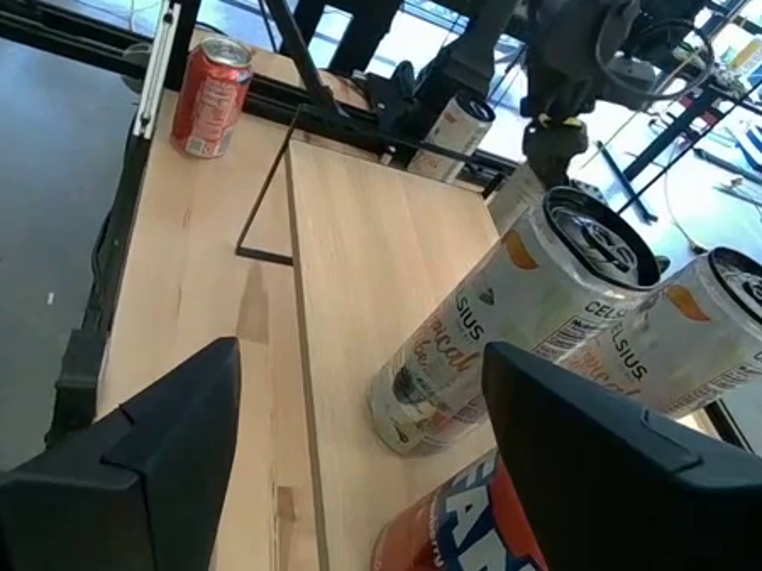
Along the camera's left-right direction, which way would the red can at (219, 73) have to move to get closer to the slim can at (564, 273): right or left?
Right

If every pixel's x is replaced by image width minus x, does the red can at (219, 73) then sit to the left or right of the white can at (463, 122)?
Right

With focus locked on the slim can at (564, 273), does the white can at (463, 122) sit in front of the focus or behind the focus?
Behind the focus

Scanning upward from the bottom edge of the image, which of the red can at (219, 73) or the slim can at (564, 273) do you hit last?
The red can

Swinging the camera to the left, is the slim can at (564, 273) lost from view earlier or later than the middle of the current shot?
Earlier

